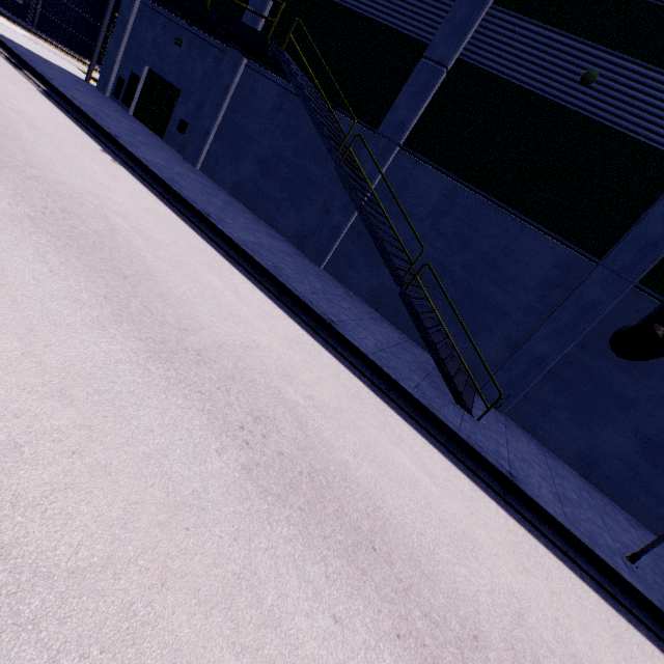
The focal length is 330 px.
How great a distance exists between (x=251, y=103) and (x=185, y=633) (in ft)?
54.2

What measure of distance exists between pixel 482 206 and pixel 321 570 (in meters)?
10.7

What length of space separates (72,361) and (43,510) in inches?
61.2

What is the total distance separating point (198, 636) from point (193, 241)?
7648 mm

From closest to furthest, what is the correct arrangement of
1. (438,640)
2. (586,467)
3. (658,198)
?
(438,640) → (658,198) → (586,467)

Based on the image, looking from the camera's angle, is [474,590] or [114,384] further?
[474,590]

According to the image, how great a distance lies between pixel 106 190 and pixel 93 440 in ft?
23.0

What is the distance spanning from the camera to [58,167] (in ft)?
23.1

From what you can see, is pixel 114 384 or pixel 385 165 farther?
pixel 385 165

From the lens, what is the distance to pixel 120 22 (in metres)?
16.6

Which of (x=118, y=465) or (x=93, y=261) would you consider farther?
(x=93, y=261)

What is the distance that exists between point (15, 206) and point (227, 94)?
1229cm

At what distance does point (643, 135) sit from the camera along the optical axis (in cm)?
862

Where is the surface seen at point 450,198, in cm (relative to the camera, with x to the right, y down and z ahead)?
(384, -431, 1073)

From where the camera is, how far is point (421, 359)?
402 inches

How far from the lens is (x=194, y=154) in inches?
593

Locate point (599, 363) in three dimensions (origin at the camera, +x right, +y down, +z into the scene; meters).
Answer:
(7.53, 0.89, 9.35)

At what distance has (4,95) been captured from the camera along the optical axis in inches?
349

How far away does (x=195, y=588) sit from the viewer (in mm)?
2355

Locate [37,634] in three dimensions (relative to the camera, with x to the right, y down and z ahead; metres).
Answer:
(-1.58, 1.63, 1.79)

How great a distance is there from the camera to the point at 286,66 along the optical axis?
32.9ft

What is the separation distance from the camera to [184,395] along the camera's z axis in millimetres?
3787

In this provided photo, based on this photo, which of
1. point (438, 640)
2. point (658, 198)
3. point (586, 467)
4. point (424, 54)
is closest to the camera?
point (438, 640)
